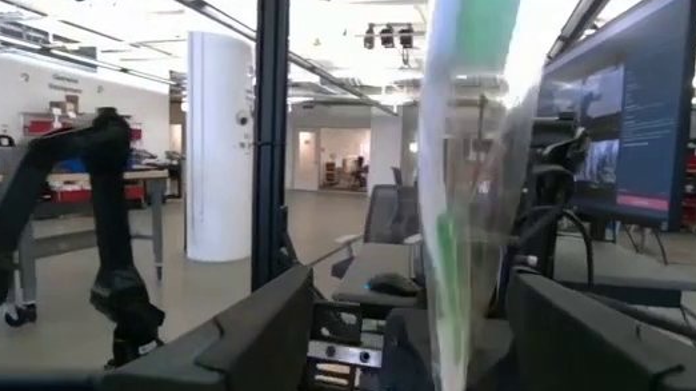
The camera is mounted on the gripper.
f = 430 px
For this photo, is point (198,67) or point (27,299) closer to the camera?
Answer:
point (27,299)
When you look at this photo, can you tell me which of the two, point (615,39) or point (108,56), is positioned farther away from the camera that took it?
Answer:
point (108,56)
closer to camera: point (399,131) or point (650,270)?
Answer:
point (650,270)
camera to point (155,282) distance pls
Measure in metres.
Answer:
3.81
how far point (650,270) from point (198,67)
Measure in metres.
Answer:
4.02
